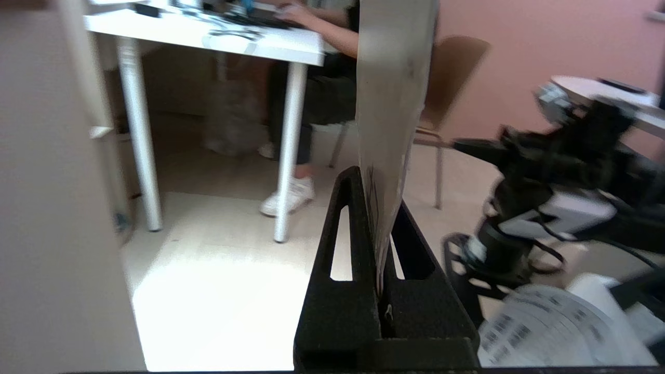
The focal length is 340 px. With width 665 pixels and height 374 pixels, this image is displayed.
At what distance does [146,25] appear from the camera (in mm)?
869

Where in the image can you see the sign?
[395,104]

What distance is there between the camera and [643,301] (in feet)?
0.68

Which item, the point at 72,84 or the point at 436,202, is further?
the point at 436,202

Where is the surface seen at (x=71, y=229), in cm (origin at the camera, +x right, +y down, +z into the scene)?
(-22.6, 3.0, 29.1)

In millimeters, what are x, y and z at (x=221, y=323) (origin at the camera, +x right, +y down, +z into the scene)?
(-331, 383, 1005)

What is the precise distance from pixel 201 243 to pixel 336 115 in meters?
0.69

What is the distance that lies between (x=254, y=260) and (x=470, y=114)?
180.0 cm

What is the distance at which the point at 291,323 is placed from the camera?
1.04 metres

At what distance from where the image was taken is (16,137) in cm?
22.9

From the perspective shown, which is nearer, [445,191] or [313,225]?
[313,225]

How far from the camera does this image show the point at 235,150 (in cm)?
179.0

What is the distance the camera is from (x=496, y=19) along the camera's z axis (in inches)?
76.44

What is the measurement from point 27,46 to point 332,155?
185.7cm

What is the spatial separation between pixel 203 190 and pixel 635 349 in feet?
5.03

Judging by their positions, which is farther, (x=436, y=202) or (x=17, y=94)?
(x=436, y=202)

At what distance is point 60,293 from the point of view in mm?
293

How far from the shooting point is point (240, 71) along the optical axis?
1.92 meters
